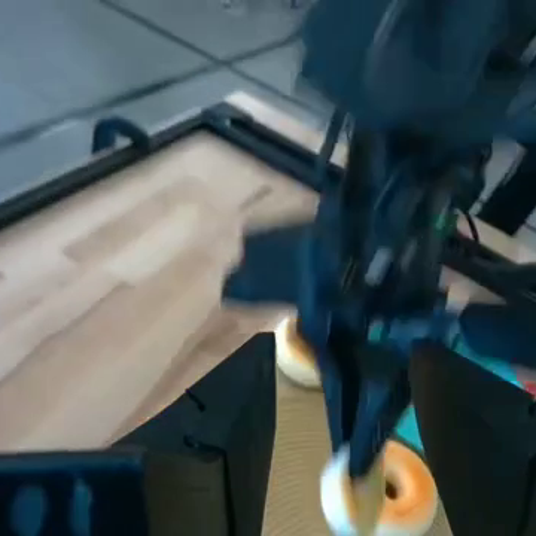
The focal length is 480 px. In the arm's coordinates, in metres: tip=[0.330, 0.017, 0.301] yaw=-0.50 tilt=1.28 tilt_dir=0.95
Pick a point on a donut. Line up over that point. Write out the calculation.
Donut: at (297, 365)
Going straight down, the gripper lands: below the image
Offset right in the image ≈ 0.077 m
Offset up in the image ≈ 0.231 m
Image right, in the arm's axes = (cos(yaw), sin(yaw)) = (cos(-0.50), sin(-0.50)) = (0.878, -0.479)
Image up, in the arm's axes = (-sin(yaw), cos(yaw)) = (0.479, 0.878)
Move = offset right × image right + offset up × image up = 0.077 × (0.878, -0.479) + 0.231 × (0.479, 0.878) = (0.178, 0.166) m
New position = tip + move = (0.330, 0.017) + (0.178, 0.166) = (0.508, 0.183) m
Length of the move = √(0.178² + 0.166²) = 0.243 m
Lined up before moving (within 0.02 m)? 0.243 ≥ 0.02, so no
